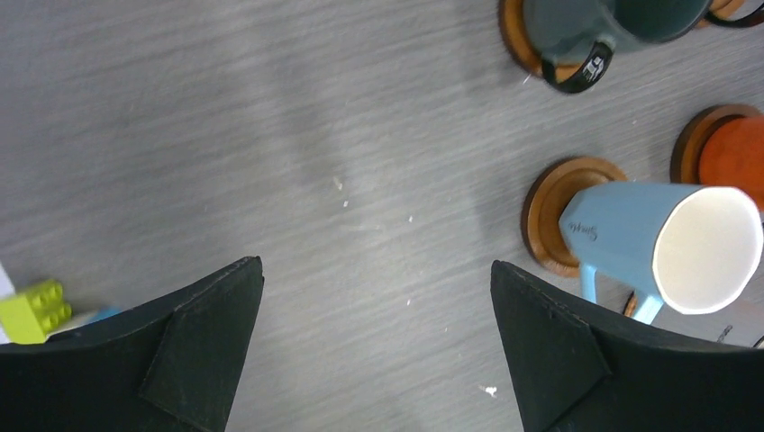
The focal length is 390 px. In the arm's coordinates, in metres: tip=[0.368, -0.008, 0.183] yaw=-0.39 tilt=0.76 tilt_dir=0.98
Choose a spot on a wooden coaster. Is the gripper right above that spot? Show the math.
Wooden coaster: pixel (574, 175)
Going straight down, the gripper lands at: (339, 214)
Error right in the picture ≈ 0.203 m
Error up in the picture ≈ 0.032 m
Picture right, in the arm's axes = (cos(yaw), sin(yaw)) = (cos(-0.39), sin(-0.39)) = (0.925, -0.380)
Picture up, in the arm's axes = (-sin(yaw), cos(yaw)) = (0.380, 0.925)
Move = error right × picture right + error up × picture up = 0.203 × (0.925, -0.380) + 0.032 × (0.380, 0.925) = (0.200, -0.048) m
New position = tip + move = (0.368, -0.008) + (0.200, -0.048) = (0.568, -0.056) m
Length of the move = √(0.200² + (-0.048)²) = 0.206 m
Lined up (within 0.02 m)? 0.206 ≥ 0.02, so no
